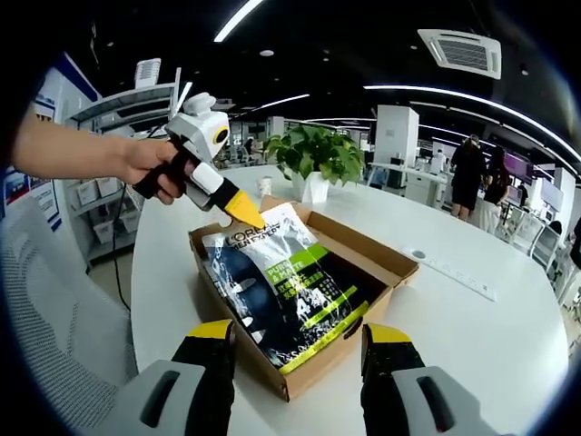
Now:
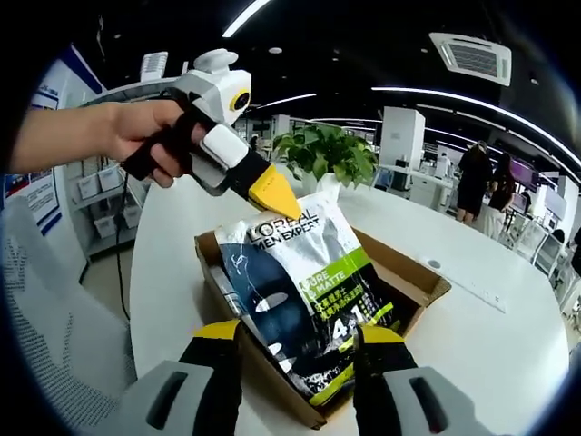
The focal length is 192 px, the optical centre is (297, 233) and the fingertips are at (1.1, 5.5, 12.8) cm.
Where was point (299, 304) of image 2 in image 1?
[266, 286]
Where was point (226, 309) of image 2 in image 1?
[216, 295]
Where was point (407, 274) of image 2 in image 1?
[385, 262]
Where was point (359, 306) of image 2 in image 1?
[320, 288]
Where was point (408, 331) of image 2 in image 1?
[372, 308]
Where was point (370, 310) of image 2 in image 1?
[333, 292]
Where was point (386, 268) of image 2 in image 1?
[365, 257]
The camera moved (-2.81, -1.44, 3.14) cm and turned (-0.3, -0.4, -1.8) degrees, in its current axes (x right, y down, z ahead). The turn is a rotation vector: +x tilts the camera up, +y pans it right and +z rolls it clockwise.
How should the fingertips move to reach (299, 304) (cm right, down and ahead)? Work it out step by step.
Same point in image 1: (266, 286)
Lens distortion: small
Corrected for the turn = (266, 286) rotated by (0.3, 0.4, 1.8) degrees = (266, 284)
Parallax in x = 266 - 299 = -33 px
Pixels from centre = 266 - 297 = -31 px
Depth = (focal length * move right - pixels from centre * move ahead) / parallax = (192 * (-2.81) - (-31) * 3.14) / (-33) = (-539.52 - (-97.34)) / (-33) = -442.18 / (-33) = 13.4 cm
Right of the camera ~ 0.2 cm
Down from the camera ~ 5.2 cm
From the fingertips = (right, down, depth) - fingertips = (0.2, 5.2, 13.4) - (1.1, 5.5, 12.8) = (-0.9, -0.3, 0.6) cm
Between the fingers? maybe
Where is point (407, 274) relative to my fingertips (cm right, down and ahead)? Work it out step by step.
Same point in image 1: (385, 262)
Lens distortion: too large to triangulate
Depth by eye ~ 30.9 cm
Right of the camera ~ 20.4 cm
Down from the camera ~ 7.6 cm
From the fingertips = (right, down, depth) - fingertips = (20.4, 7.6, 30.9) - (1.1, 5.5, 12.8) = (19.3, 2.1, 18.1) cm
Between the fingers? no
